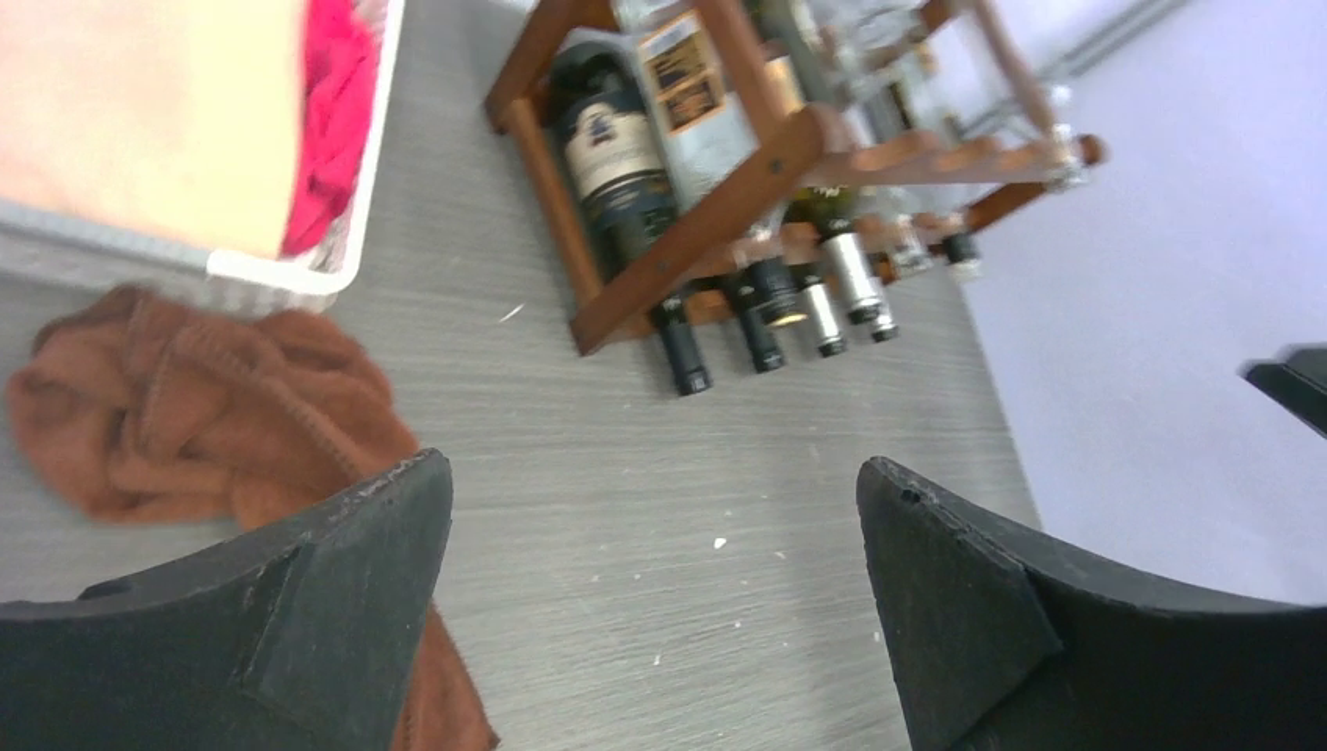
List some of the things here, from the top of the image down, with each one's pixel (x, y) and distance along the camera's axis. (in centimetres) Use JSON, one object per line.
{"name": "red cloth", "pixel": [341, 55], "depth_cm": 40.3}
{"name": "peach cloth", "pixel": [174, 119], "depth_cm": 33.3}
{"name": "wine bottle", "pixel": [703, 132], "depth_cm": 44.2}
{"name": "wine bottle", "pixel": [604, 136], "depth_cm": 51.9}
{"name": "wooden wine rack", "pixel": [812, 144], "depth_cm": 33.3}
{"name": "white plastic basket", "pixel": [35, 244], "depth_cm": 31.0}
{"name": "wine bottle", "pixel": [906, 254], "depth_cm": 57.8}
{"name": "wine bottle", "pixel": [816, 301], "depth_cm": 65.8}
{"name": "wine bottle", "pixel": [883, 329], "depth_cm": 71.3}
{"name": "brown cloth", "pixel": [135, 406], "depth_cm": 32.2}

